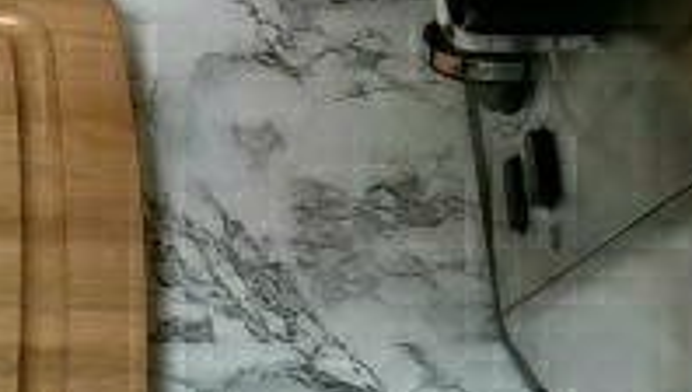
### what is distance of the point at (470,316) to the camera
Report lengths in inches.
10.5

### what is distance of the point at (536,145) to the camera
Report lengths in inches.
8.4

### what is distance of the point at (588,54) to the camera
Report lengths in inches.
7.7

